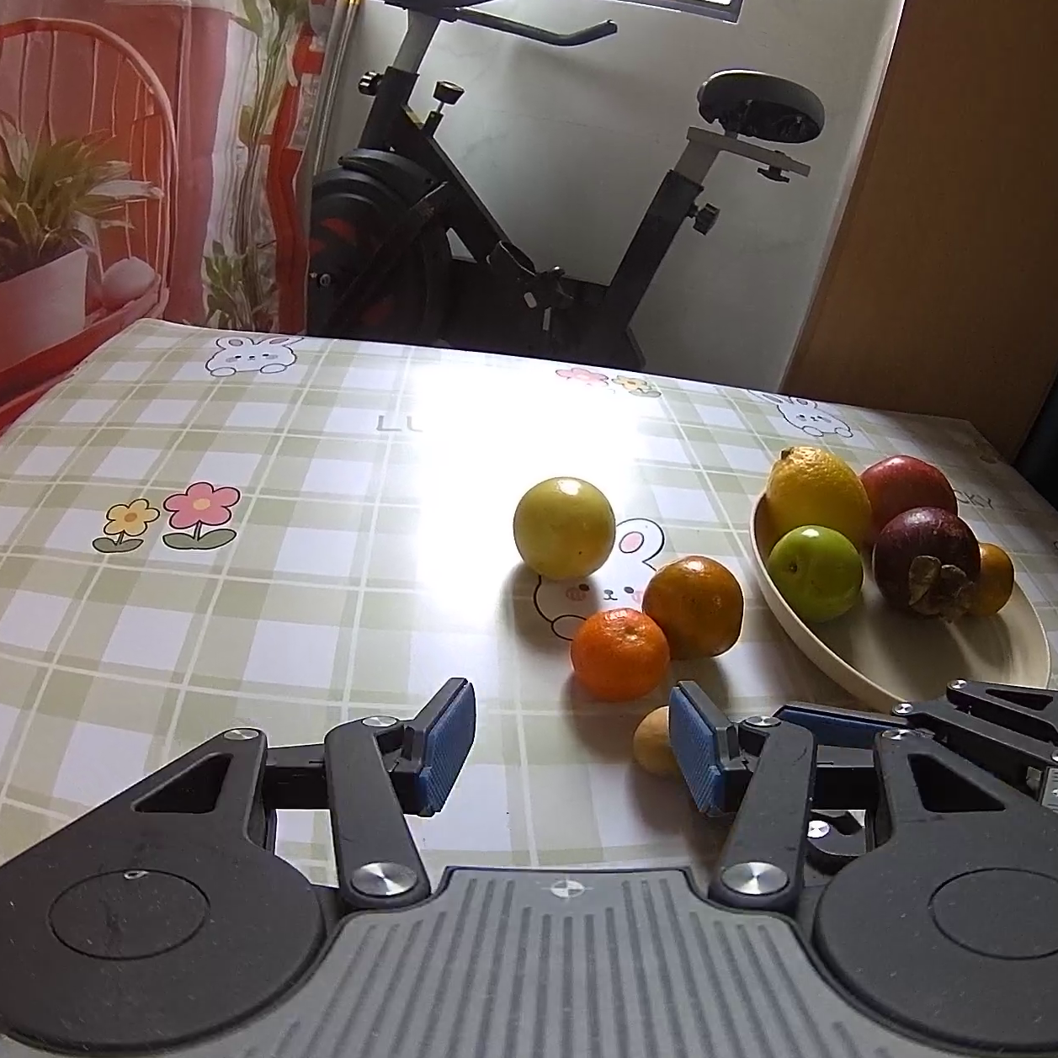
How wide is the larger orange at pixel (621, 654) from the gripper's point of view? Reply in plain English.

0.036 m or so.

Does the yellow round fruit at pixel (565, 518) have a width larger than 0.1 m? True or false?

False

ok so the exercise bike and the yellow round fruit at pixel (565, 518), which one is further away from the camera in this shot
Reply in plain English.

Probably the exercise bike.

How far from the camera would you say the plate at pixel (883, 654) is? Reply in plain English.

Somewhere near 0.282 m.

